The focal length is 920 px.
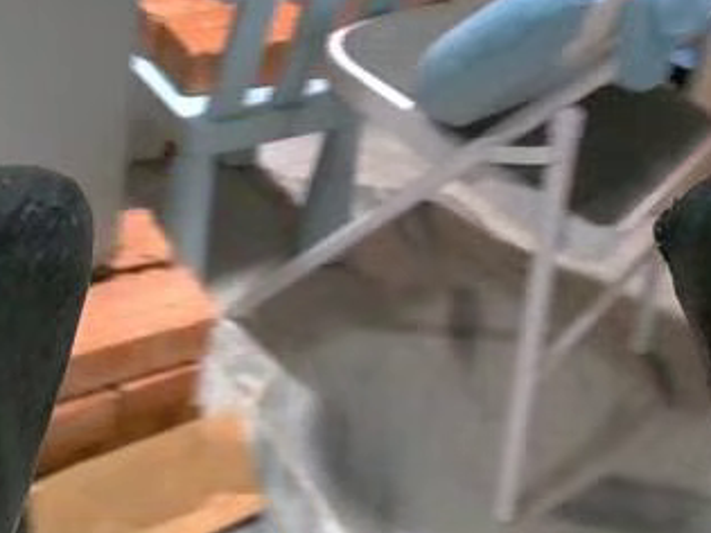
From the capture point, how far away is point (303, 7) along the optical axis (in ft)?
3.23

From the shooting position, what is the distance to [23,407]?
84 millimetres

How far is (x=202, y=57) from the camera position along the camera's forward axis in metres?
1.02

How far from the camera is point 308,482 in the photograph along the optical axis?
3.415 feet

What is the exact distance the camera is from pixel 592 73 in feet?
2.49

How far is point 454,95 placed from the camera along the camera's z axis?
0.84 m

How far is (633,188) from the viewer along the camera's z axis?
36.37 inches

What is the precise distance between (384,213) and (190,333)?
23.6 cm

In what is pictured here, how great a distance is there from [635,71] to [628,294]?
29.18 inches

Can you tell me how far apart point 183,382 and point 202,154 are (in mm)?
264

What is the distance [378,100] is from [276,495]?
1.444 ft

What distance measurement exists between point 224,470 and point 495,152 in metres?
0.43

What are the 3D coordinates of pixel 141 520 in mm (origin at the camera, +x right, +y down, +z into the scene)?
(-214, 249, 925)

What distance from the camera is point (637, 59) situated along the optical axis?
2.386 ft

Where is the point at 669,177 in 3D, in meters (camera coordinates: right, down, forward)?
(0.329, -0.095, 0.968)

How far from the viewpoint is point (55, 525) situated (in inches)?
34.47

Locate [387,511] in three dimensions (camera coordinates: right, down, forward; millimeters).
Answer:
(33, 266, 1039)
